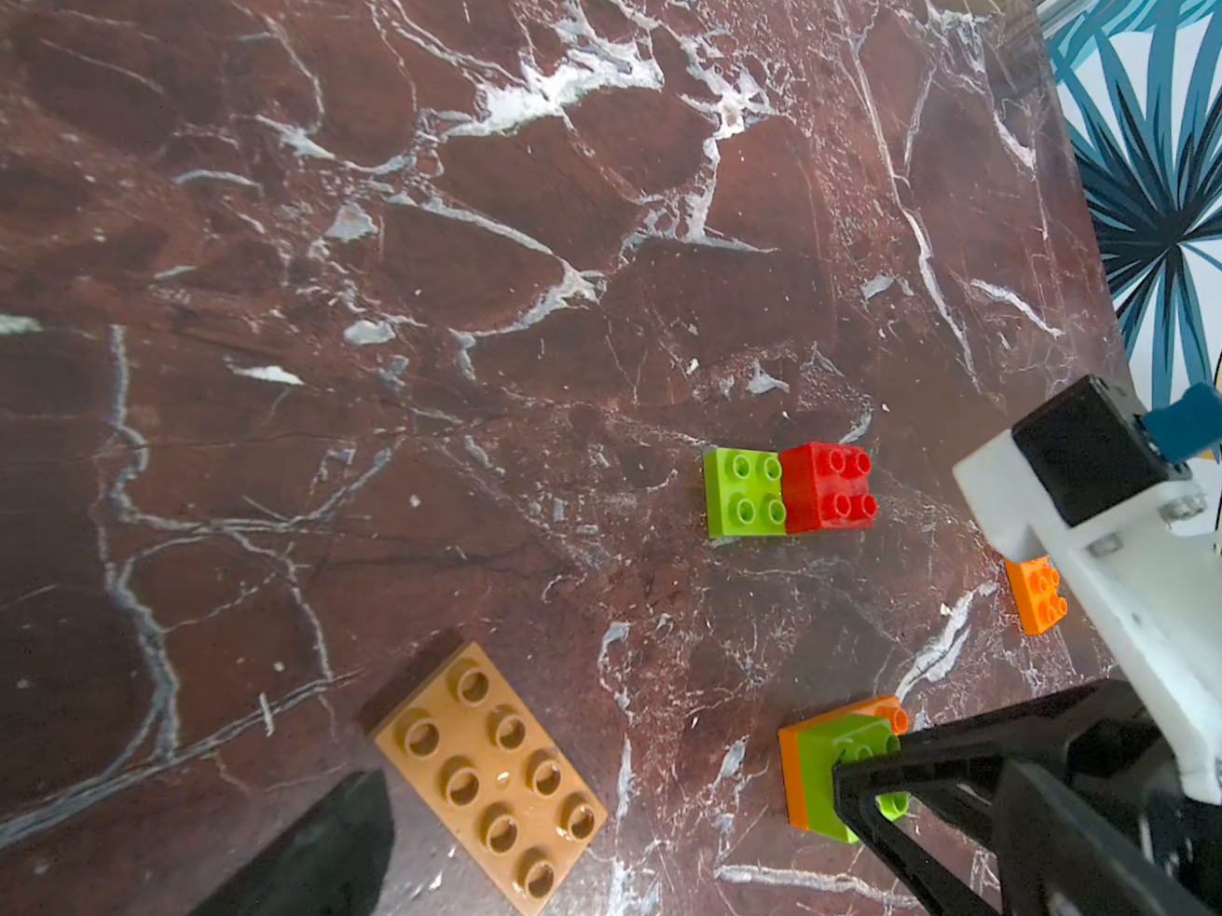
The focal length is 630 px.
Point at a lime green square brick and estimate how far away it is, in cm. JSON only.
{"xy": [746, 509], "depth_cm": 24.0}
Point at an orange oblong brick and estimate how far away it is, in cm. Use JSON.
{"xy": [1038, 598], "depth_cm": 36.1}
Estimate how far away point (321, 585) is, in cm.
16.2
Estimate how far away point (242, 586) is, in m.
0.153
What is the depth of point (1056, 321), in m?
0.485
